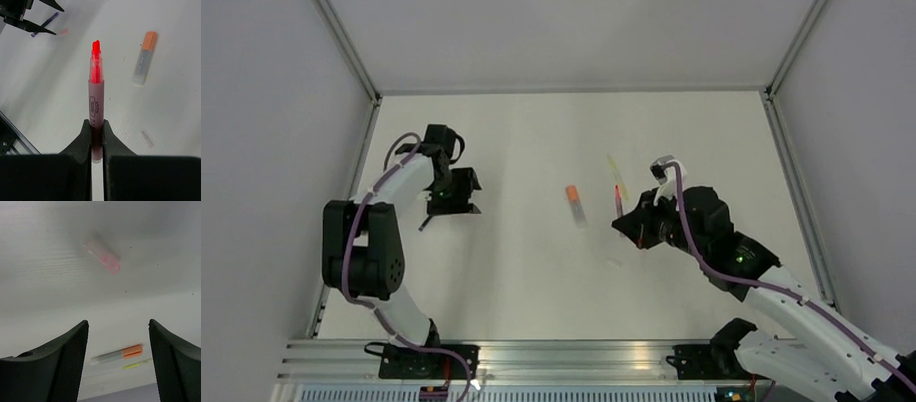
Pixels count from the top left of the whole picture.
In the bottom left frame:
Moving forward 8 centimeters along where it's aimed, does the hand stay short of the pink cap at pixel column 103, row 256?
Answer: no
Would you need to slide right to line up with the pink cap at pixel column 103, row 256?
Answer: no
